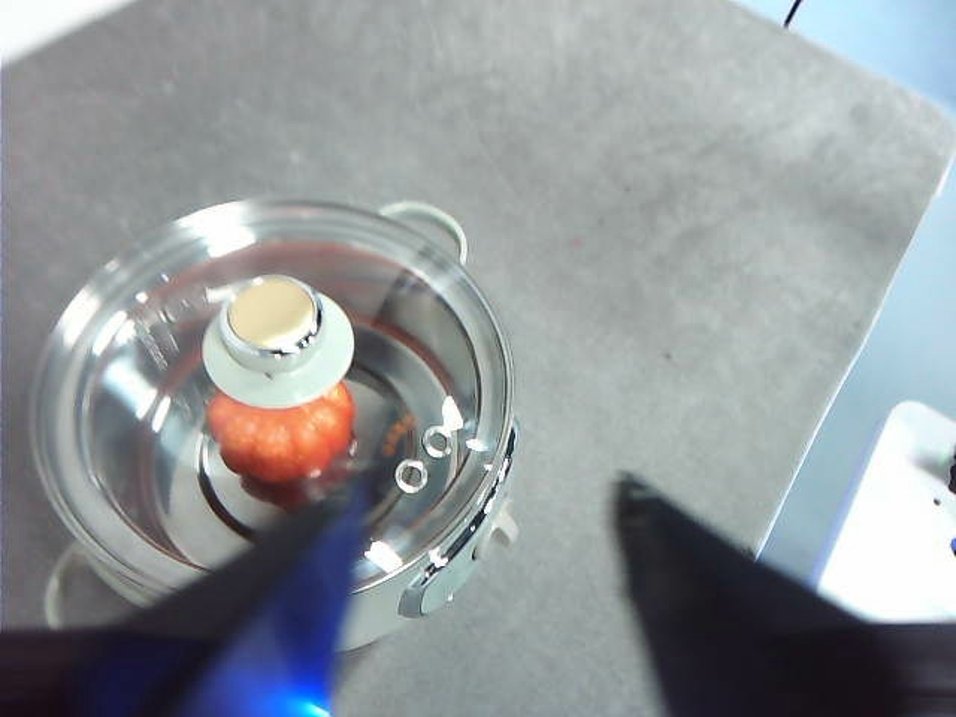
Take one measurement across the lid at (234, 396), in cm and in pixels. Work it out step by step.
Real size ≈ 24.3 cm
Edges: (34, 401), (509, 390)
Size in the image = sqrt((509 - 34)^2 + (401 - 390)^2) = 475 px
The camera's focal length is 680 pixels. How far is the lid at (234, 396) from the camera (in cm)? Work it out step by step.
Depth = focal length * real size / size in the image = 680 * 24.3 / 475 = 34.8 cm
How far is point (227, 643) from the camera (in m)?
0.077
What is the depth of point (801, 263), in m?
0.621
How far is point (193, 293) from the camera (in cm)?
40.1
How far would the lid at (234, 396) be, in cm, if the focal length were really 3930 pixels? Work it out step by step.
Depth = focal length * real size / size in the image = 3930 * 24.3 / 475 = 201.1 cm
